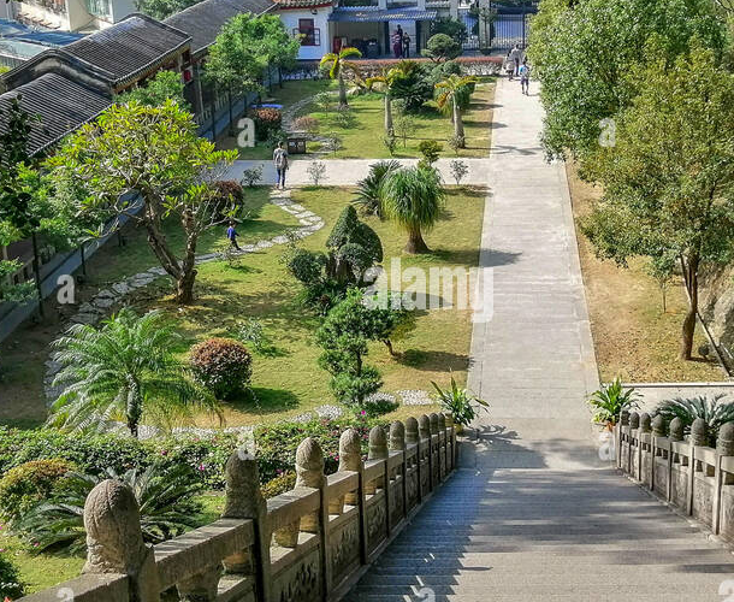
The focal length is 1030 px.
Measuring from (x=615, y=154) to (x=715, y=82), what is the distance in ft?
7.39

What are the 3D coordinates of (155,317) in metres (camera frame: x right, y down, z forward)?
(-3.29, 0.27, 16.36)

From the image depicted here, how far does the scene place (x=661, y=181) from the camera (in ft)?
63.2

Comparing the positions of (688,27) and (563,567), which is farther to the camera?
(688,27)

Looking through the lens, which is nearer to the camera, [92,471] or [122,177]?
[92,471]

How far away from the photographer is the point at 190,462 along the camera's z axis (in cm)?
1443

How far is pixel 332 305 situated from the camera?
23263 mm

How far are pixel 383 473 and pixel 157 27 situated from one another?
3716cm

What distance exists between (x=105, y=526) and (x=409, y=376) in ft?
58.7

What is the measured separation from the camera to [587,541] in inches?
398

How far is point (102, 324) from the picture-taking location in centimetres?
2400

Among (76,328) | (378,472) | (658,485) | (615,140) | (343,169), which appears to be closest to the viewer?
(378,472)

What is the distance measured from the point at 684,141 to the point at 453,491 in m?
8.56

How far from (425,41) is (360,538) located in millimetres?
58834

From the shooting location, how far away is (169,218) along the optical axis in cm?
3350

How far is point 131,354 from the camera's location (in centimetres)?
1647

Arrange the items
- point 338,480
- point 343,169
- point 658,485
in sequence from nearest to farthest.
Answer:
point 338,480
point 658,485
point 343,169

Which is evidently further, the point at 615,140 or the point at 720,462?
the point at 615,140

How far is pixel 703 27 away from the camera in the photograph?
23775 millimetres

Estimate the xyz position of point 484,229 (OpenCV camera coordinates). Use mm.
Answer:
(3698, -2221, 32157)

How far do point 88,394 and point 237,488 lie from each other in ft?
38.3

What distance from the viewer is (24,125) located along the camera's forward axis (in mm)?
9332

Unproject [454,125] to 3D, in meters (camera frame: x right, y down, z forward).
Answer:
(3.76, -7.43, 44.08)
